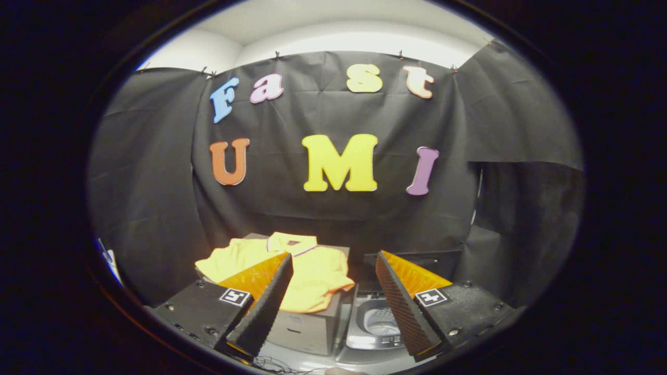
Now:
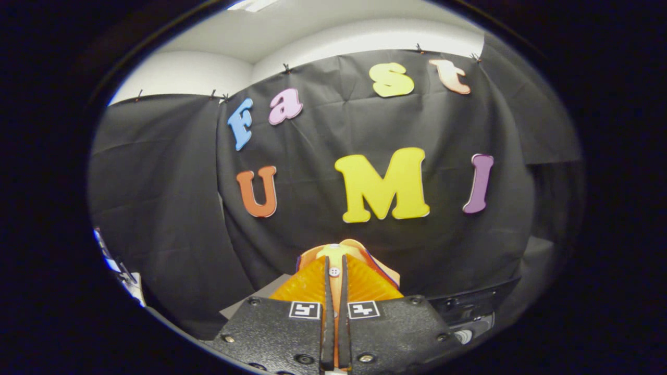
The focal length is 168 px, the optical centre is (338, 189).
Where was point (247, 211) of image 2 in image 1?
[216, 179]
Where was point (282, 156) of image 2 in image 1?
[256, 130]
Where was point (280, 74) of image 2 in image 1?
[269, 59]
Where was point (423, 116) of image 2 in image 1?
[382, 111]
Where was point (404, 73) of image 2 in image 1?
[377, 74]
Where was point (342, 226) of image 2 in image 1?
[302, 195]
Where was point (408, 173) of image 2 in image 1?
[362, 154]
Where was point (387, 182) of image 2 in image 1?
[343, 159]
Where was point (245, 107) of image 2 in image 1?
[230, 85]
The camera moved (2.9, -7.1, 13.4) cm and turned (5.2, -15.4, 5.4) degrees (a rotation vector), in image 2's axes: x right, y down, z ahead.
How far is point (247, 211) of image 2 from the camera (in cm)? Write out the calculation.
Match in image 1: (216, 179)
Lens distortion: too large to triangulate
Estimated depth: about 89.6 cm
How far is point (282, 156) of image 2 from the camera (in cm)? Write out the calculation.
Match in image 1: (256, 130)
Lens distortion: too large to triangulate
Estimated depth: about 77.9 cm
